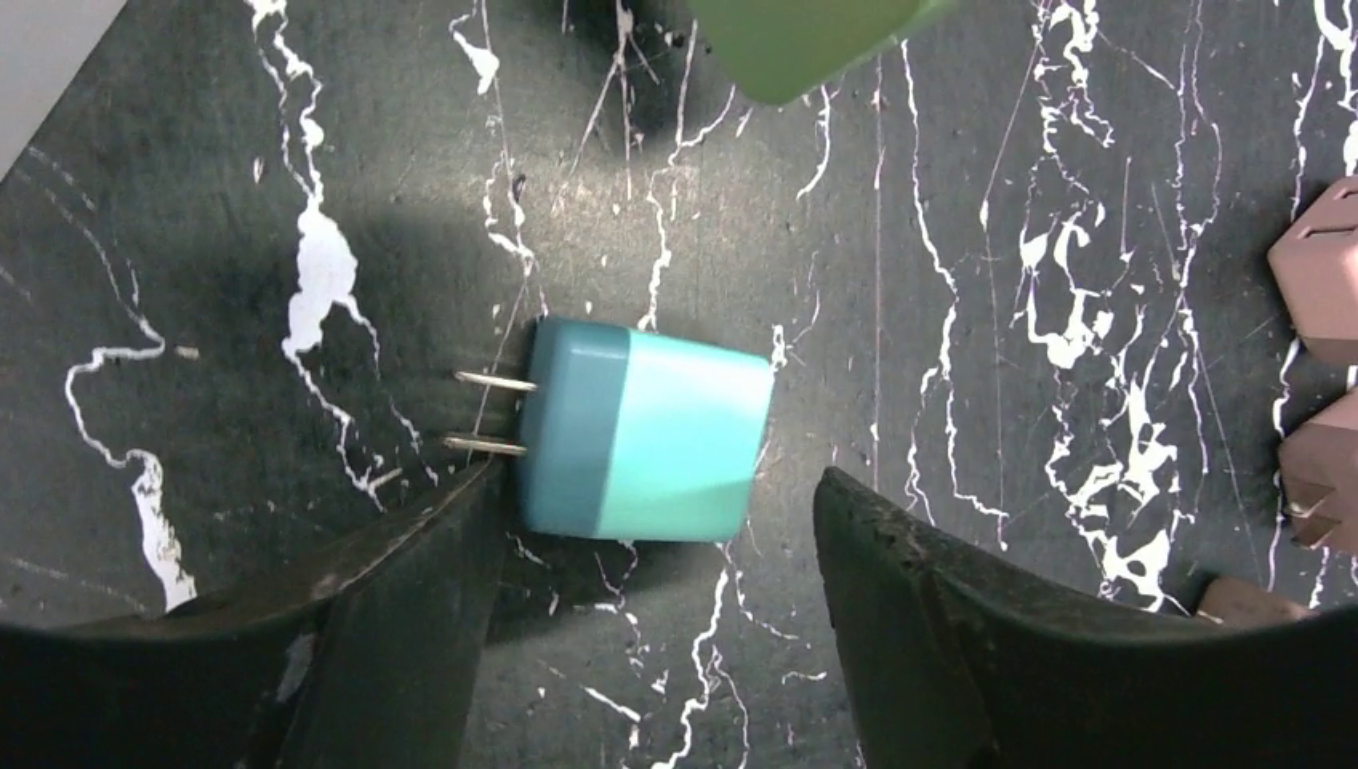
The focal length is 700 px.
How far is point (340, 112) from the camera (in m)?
0.13
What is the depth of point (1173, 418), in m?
0.21
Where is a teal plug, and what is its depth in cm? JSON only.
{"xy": [642, 417], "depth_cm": 13.1}
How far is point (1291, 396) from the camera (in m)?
0.23
